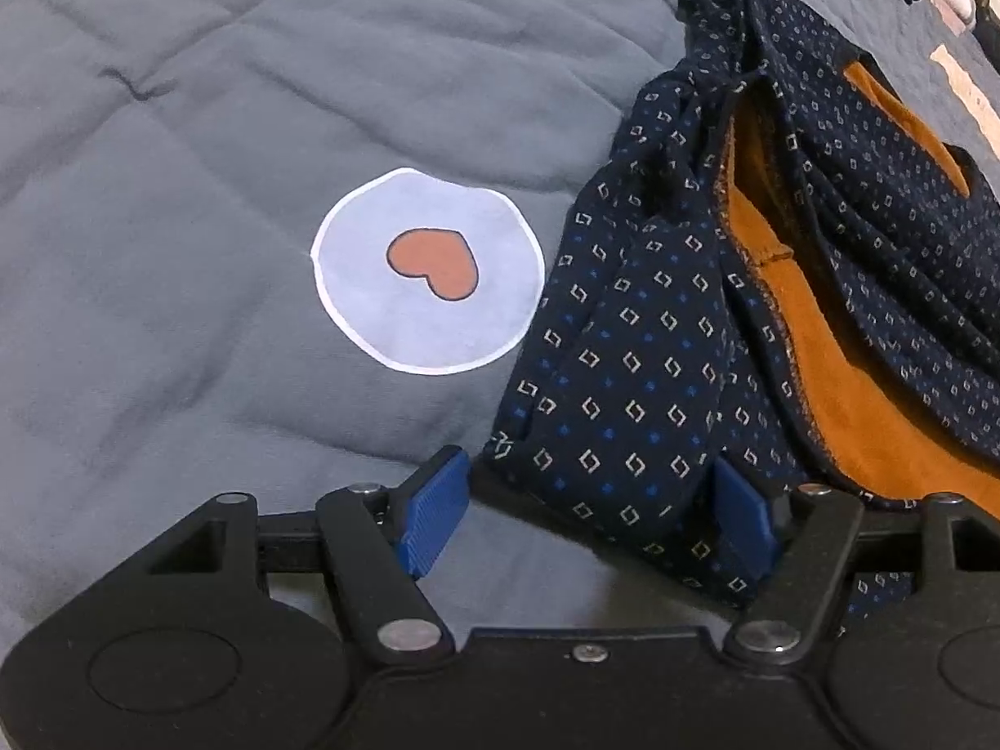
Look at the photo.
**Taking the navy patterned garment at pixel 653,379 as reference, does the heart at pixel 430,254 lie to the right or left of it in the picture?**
left

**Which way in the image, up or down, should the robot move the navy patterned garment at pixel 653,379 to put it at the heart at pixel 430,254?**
up

